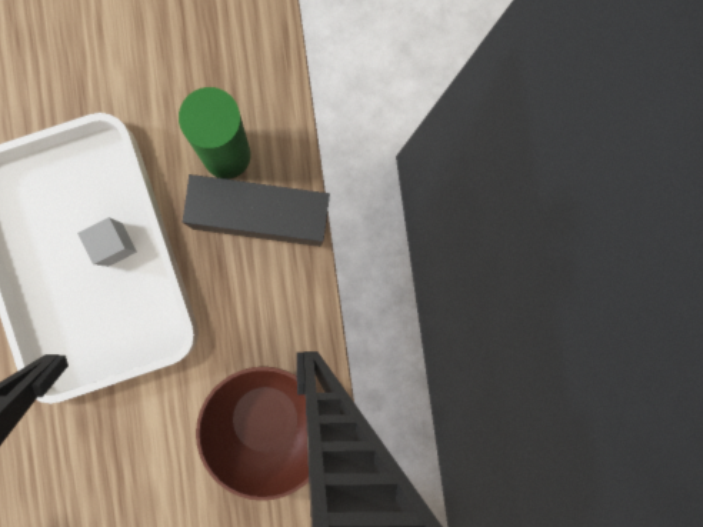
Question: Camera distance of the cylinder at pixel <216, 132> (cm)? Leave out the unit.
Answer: 31.7

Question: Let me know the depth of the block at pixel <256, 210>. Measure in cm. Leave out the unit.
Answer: 36.2

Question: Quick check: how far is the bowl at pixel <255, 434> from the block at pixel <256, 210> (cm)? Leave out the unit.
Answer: 20.5

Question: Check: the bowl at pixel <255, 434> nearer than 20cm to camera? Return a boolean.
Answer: false

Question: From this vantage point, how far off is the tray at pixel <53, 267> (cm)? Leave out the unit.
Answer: 36.8

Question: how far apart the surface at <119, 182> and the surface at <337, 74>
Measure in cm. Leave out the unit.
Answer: 92.3

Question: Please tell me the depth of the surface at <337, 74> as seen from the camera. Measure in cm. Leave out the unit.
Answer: 118.4

